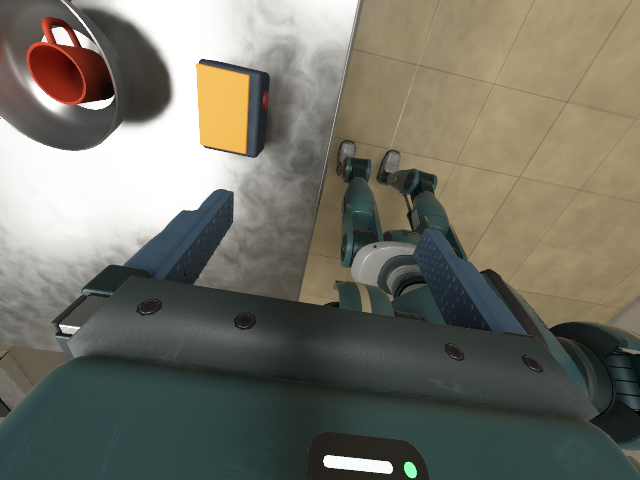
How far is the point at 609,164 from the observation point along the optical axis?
1.47m

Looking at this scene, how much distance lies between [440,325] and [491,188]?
1826 millimetres

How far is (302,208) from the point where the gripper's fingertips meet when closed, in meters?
0.52

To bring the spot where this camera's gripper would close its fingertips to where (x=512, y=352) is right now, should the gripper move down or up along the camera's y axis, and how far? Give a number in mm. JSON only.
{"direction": "down", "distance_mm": 38}

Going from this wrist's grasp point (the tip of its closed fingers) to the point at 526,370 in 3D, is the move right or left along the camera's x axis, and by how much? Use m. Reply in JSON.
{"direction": "right", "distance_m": 0.044}

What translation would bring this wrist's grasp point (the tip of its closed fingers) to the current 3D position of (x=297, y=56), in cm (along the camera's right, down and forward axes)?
(-4.8, -34.2, 34.1)

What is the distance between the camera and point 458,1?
1.11m

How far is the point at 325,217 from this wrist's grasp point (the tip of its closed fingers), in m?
1.54

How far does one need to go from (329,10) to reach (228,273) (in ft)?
2.21

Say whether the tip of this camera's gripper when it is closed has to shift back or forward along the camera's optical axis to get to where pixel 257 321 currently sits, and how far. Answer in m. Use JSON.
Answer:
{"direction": "back", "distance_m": 0.094}

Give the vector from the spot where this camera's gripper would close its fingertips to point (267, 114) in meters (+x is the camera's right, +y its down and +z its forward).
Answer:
(-0.117, -0.258, 0.396)

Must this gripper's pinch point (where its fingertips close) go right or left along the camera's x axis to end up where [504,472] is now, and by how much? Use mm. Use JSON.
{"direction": "right", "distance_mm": 25}

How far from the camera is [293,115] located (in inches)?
21.59

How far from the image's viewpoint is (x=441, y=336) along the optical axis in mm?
66

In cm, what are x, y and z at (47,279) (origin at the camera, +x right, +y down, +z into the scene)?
(-86.2, 12.5, 81.7)

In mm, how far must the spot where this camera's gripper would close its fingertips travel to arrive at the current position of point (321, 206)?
1508

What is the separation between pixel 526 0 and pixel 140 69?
1.54 m

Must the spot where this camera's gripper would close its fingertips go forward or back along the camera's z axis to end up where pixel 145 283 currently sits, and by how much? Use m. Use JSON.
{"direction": "back", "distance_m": 0.091}

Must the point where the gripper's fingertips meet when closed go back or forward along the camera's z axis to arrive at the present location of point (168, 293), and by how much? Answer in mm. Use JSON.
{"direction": "back", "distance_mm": 92}

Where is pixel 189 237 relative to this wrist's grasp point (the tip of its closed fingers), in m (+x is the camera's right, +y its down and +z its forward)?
(-0.056, 0.008, -0.052)
